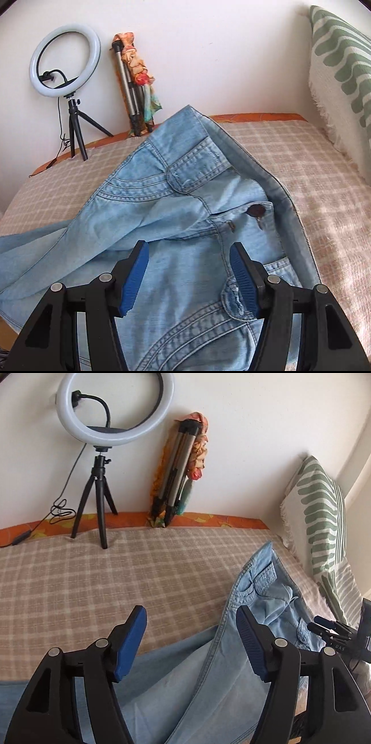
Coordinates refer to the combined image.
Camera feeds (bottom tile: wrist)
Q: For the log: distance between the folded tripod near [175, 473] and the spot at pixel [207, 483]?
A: My estimate is 165 mm.
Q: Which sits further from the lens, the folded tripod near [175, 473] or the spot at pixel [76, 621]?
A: the folded tripod near [175, 473]
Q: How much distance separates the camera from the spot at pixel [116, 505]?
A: Looks like 473 mm.
